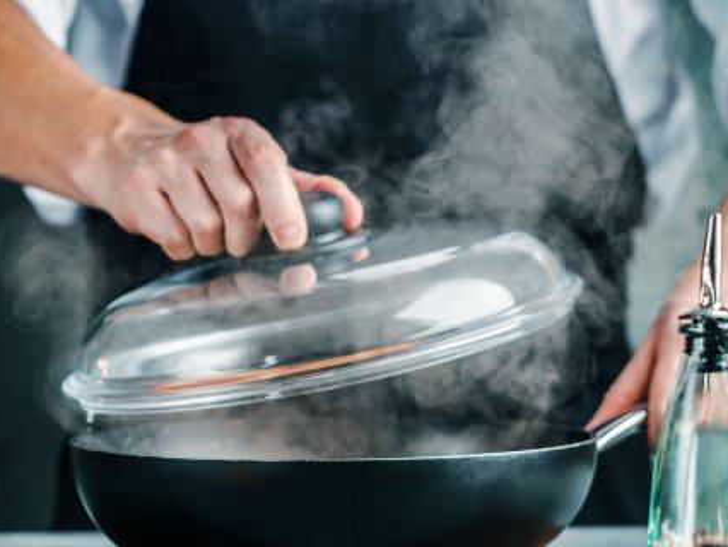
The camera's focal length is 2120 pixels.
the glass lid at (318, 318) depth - 47.3 in
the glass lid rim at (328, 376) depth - 45.8 in
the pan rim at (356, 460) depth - 42.6 in
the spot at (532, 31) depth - 60.7 in
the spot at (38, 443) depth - 60.7 in
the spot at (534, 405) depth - 62.1 in
